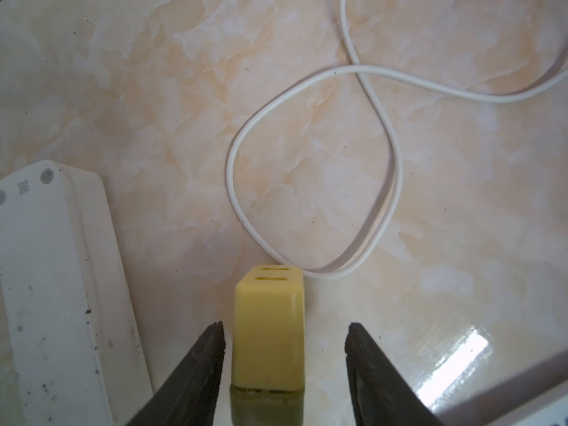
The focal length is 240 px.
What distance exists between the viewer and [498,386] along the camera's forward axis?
115 mm

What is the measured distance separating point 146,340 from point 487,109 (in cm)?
21.1

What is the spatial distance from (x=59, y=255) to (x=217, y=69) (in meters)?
0.12

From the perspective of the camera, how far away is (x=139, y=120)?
0.14 metres

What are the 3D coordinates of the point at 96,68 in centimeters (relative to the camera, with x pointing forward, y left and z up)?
(13.9, 11.3, 8.1)

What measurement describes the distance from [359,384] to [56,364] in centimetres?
12.2

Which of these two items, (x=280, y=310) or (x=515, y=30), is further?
(x=515, y=30)

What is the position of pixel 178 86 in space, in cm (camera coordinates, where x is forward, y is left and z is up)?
(13.5, 6.1, 6.9)

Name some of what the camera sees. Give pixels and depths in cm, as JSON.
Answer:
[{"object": "white power strip", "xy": [47, 276], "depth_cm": 10.3}, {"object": "yellow charger block", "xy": [265, 354], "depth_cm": 8.0}]

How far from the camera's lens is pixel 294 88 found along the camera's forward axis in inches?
5.15

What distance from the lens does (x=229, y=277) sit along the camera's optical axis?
0.13 metres

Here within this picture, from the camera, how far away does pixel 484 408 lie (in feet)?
0.38

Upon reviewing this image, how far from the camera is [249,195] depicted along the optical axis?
12.8 centimetres

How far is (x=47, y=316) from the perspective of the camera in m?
0.10

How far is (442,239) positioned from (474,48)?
0.324 feet

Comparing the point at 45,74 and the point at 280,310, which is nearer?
the point at 280,310

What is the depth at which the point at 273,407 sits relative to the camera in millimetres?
79

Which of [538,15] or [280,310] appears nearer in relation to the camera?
[280,310]
